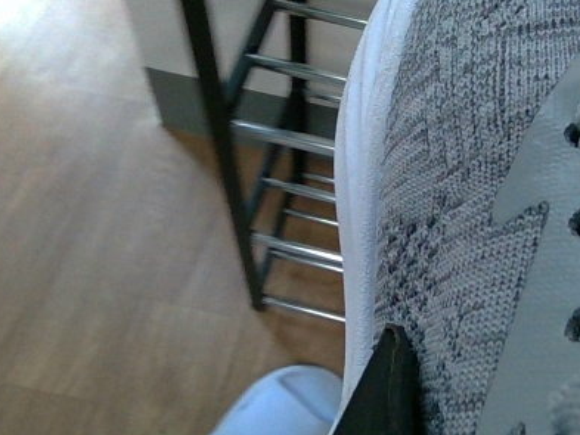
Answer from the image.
Prompt: Does the camera see point <226, 335> at a greater distance than point <76, 143>?
Response: No.

Prompt: How far apart are point <219, 356> and point <146, 106> in real space, point to point?
Response: ~15.0 inches.

Prompt: I'm trying to figure out if point <146, 106> or point <219, 356> is closer to the camera. Which?
Response: Point <219, 356>.

